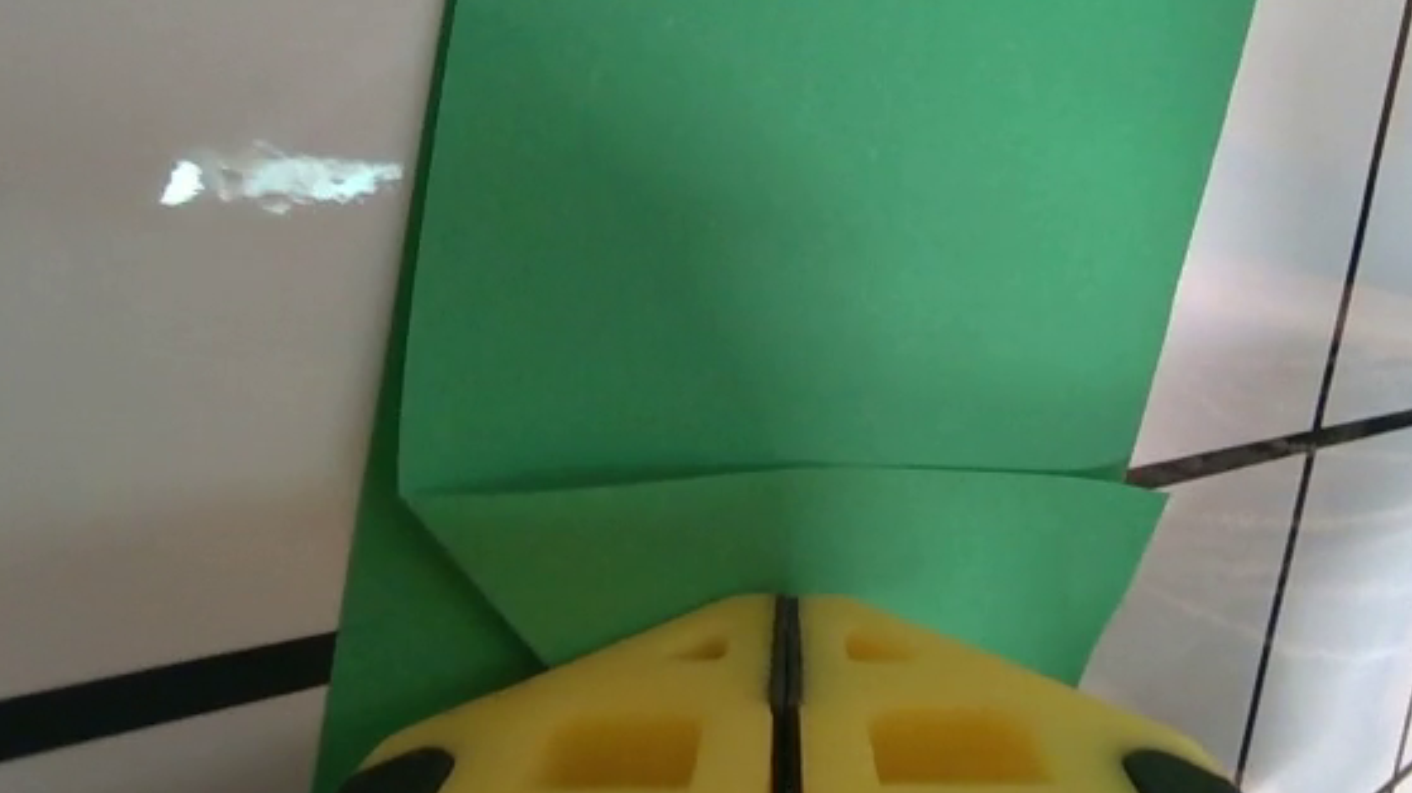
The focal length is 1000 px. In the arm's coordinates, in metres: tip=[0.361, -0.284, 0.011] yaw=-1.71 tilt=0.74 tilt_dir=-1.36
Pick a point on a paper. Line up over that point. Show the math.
Paper: at (839, 94)
Going straight down, the gripper lands at: (772, 629)
Gap right in the picture ≈ 0.006 m
Gap up in the picture ≈ 0.049 m
Picture right, in the arm's axes = (cos(yaw), sin(yaw)) = (cos(-1.71), sin(-1.71)) = (-0.139, -0.990)
Picture up, in the arm's axes = (-sin(yaw), cos(yaw)) = (0.990, -0.139)
Move = gap right × picture right + gap up × picture up = 0.006 × (-0.139, -0.990) + 0.049 × (0.990, -0.139) = (0.048, -0.013) m
New position = tip + move = (0.361, -0.284) + (0.048, -0.013) = (0.409, -0.297) m
Length of the move = √(0.048² + (-0.013)²) = 0.050 m
Lined up before moving (within 0.02 m)? 0.050 ≥ 0.02, so no
